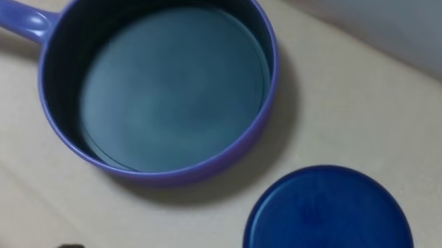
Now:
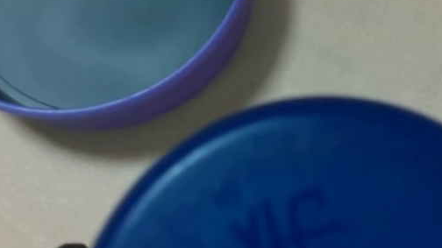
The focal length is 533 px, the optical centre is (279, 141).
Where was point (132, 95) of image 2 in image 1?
[200, 163]
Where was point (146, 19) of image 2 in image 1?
[201, 111]
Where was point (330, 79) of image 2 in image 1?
[325, 153]
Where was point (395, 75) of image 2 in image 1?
[370, 152]
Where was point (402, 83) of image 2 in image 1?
[374, 157]
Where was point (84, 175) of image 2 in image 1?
[157, 217]
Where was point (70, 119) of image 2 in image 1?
[158, 178]
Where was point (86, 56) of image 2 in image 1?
[160, 136]
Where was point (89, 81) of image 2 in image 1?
[161, 153]
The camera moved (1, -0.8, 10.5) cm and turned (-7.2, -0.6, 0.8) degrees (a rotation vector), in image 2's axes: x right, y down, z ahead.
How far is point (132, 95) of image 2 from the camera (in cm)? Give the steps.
In image 1: (200, 163)
Lens distortion: small
With the camera's turn undone = (200, 163) rotated by (7.2, 0.6, -0.8) degrees = (205, 97)
Shift in x = 205 - 132 = 73 px
Pixels from centre = 205 - 279 = -74 px
Depth = (focal length · move right - pixels from centre · move ahead) / shift = (533 · 1 - (-74) · 10.5) / 73 = (533 - (-777)) / 73 = 1310 / 73 = 17.9 cm
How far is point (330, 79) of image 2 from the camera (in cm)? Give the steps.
In image 1: (325, 153)
Lens distortion: small
With the camera's turn undone = (325, 153) rotated by (7.2, 0.6, -0.8) degrees = (331, 85)
Shift in y = 85 - 79 = 6 px, too small to triangulate
Depth by eye ≈ 22.8 cm
